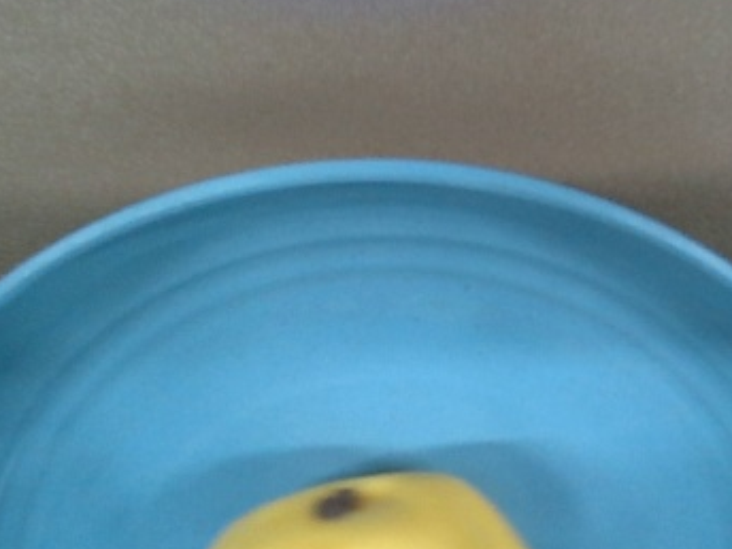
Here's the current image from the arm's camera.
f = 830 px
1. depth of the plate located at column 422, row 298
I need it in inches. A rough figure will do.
6 in from the camera.
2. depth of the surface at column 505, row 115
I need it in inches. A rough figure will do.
6 in from the camera.
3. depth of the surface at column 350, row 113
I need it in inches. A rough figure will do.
6 in from the camera.
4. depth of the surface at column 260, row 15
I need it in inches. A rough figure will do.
6 in from the camera.
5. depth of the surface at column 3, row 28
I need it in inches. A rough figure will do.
6 in from the camera.
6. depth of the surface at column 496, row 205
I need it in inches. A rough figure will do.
6 in from the camera.
